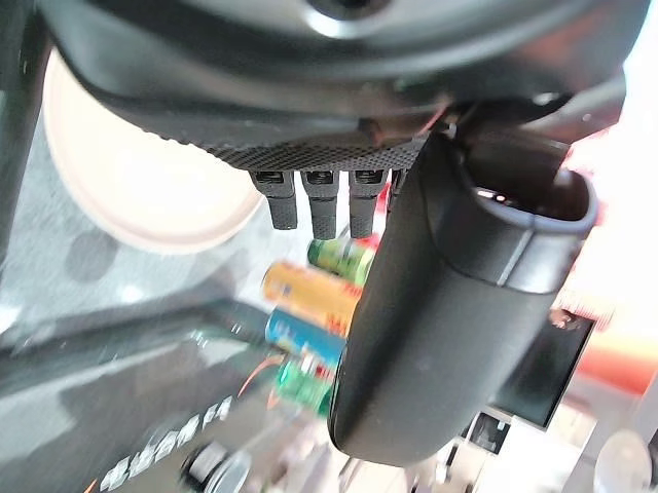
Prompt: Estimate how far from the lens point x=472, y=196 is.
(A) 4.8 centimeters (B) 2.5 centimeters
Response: (A)

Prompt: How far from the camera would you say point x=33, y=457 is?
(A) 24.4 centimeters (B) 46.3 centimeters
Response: (A)

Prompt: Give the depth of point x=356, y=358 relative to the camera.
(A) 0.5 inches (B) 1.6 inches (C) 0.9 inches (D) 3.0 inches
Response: (D)

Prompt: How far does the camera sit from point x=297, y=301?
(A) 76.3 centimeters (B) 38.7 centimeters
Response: (B)

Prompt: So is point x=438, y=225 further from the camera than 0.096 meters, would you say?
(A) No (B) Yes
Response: (A)

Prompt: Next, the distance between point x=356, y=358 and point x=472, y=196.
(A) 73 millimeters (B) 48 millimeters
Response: (B)

